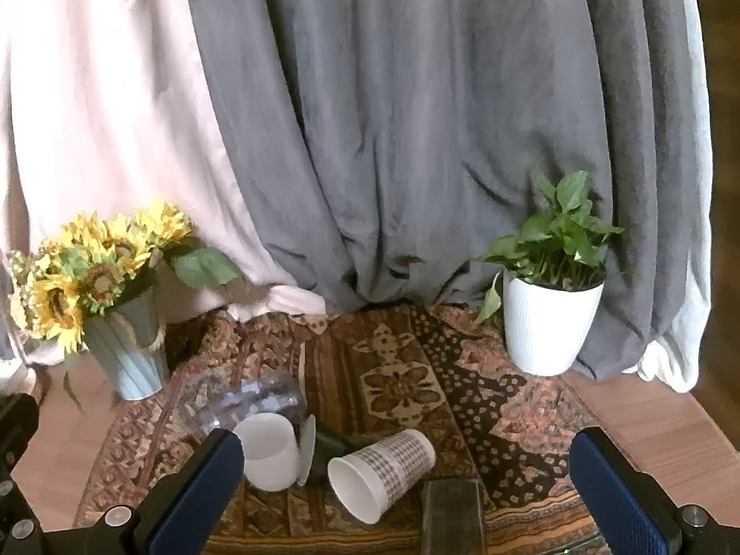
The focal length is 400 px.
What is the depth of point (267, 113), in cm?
43.2
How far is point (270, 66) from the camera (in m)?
0.396
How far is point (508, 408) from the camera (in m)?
0.503
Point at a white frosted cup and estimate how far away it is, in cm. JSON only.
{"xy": [372, 477], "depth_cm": 33.9}
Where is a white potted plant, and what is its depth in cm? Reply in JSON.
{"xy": [555, 273], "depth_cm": 48.1}
